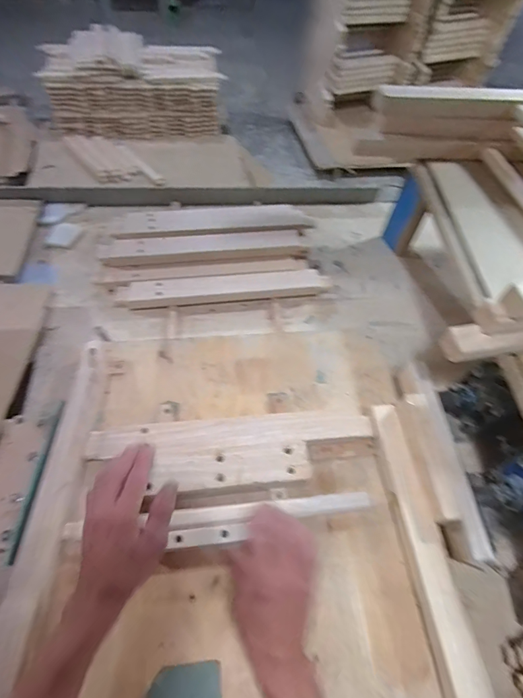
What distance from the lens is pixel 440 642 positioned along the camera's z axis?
0.49 metres

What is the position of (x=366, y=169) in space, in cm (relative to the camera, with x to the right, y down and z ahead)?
(57.6, -98.0, 217.7)

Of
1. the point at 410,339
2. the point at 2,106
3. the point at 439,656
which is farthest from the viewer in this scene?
the point at 2,106

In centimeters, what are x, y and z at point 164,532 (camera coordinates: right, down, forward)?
(-10.1, 19.0, 41.3)

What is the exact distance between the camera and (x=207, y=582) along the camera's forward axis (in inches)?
20.45

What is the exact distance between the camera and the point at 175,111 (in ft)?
7.22

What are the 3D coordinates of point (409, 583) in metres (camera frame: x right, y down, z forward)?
(0.198, 0.313, 0.532)

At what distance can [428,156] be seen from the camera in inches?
30.45

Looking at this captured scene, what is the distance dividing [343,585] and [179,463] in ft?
0.90

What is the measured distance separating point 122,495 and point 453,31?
9.060 ft

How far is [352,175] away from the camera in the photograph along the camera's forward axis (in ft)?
7.17

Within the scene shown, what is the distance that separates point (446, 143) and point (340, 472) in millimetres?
653

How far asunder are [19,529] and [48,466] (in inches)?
3.12

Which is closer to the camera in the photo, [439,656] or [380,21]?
[439,656]

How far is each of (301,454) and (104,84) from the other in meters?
2.24

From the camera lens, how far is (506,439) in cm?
63.1

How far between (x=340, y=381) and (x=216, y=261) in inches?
13.66

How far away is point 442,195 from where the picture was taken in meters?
0.71

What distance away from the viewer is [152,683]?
1.522 ft

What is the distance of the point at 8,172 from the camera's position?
6.590 ft

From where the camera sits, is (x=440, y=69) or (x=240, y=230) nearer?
(x=240, y=230)

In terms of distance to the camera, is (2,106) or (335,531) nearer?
(335,531)

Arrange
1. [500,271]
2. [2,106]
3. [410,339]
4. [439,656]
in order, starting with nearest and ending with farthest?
[439,656] < [500,271] < [410,339] < [2,106]
